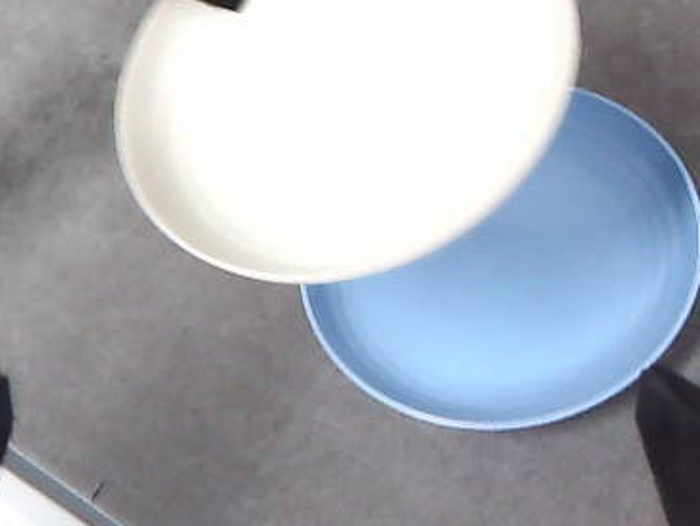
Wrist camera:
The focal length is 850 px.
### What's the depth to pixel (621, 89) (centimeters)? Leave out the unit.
48.0

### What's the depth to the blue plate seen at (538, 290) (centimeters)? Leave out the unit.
43.4

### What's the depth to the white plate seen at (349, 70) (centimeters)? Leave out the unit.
36.4

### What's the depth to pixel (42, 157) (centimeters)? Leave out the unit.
58.8

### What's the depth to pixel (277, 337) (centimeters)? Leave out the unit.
46.7

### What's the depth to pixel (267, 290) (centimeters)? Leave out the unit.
48.3

